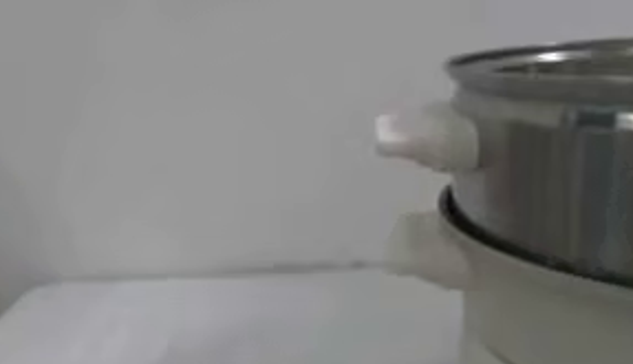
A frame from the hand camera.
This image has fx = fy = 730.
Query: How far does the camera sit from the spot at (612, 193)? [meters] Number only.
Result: 0.257
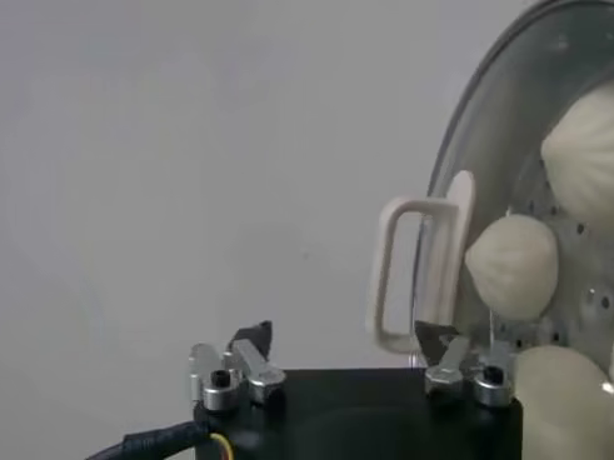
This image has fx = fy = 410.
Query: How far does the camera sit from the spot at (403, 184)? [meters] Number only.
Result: 0.555
